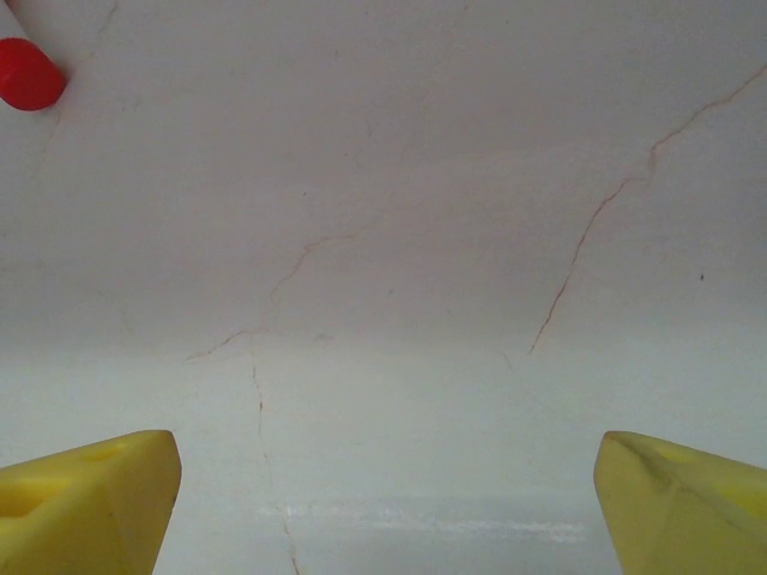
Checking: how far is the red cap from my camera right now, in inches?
Somewhere near 8.9 in.
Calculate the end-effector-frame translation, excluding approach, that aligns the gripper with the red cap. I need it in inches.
Move 6.9 in left and 2.5 in up.
